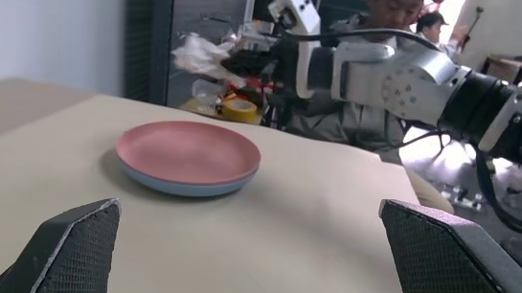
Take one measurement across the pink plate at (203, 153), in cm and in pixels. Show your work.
Actual span ~ 19.2 cm
Endpoints: (116, 147), (260, 158)
Span in the image = sqrt((260 - 116)**2 + (158 - 147)**2) = 144 px
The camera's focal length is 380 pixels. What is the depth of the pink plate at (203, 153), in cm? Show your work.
Distance from the camera = focal length * actual span / span in the image = 380 * 19.2 / 144 = 50.7 cm
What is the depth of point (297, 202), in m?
0.476
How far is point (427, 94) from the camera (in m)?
0.360
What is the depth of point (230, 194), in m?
0.472
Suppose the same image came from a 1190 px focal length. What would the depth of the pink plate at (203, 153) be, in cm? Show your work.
Distance from the camera = focal length * actual span / span in the image = 1190 * 19.2 / 144 = 158.7 cm
